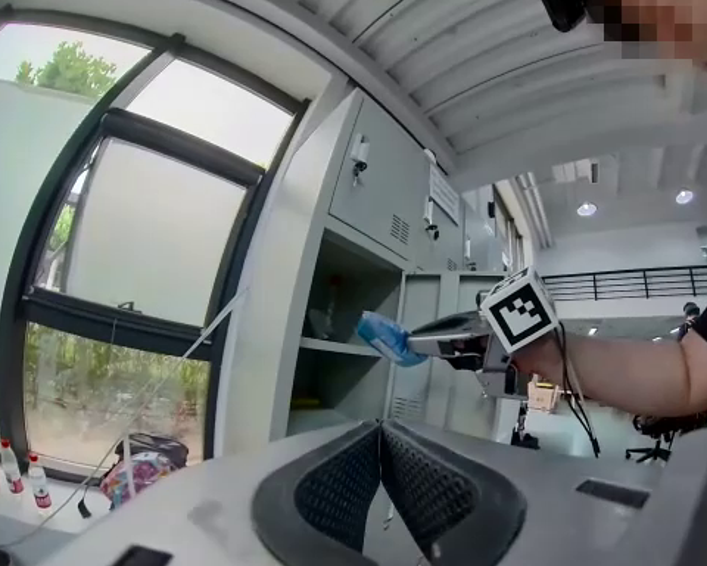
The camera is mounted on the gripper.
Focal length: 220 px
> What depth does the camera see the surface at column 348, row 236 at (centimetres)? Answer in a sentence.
Seen from the camera, the surface at column 348, row 236 lies at a depth of 46.5 centimetres.
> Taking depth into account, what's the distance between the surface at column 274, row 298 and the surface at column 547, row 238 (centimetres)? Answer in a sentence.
The distance of the surface at column 274, row 298 from the surface at column 547, row 238 is about 736.5 centimetres.
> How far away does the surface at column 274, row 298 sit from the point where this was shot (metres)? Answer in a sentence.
The camera is separated from the surface at column 274, row 298 by 0.443 metres.
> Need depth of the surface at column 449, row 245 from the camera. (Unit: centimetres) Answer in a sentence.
The distance from the camera to the surface at column 449, row 245 is 74.3 centimetres.
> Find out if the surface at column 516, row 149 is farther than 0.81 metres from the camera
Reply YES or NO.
YES.
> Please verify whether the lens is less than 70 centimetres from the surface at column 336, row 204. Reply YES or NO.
YES.
